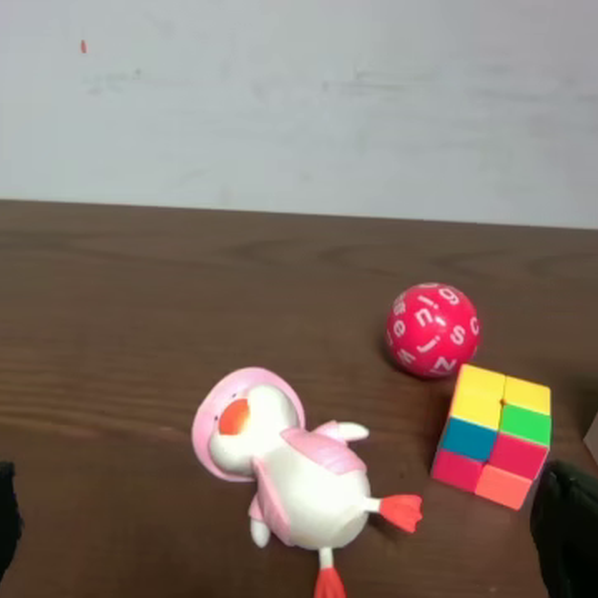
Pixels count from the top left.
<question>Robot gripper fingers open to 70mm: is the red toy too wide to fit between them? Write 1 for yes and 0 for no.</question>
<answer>0</answer>
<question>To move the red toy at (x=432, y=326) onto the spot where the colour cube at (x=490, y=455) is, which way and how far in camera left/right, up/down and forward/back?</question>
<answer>10mm to the right, 64mm down, 67mm back</answer>
